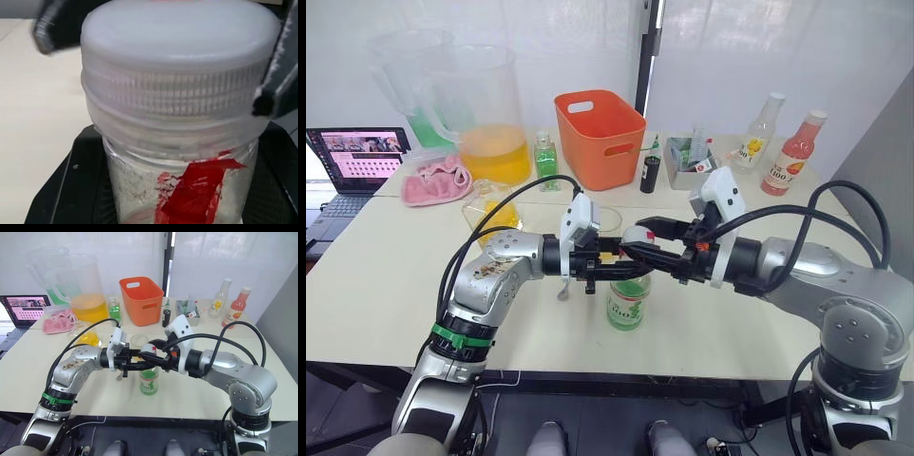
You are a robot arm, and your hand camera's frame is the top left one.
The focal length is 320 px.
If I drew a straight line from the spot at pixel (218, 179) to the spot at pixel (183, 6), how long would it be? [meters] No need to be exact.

0.04 meters

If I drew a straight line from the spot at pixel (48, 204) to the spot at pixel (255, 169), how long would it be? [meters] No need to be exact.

0.04 meters

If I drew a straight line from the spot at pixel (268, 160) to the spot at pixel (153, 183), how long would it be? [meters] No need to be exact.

0.02 meters

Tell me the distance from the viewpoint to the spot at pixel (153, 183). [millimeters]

63 millimeters

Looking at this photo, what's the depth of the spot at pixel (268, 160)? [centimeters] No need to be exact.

6 centimeters

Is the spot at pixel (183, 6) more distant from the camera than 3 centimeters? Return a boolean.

True

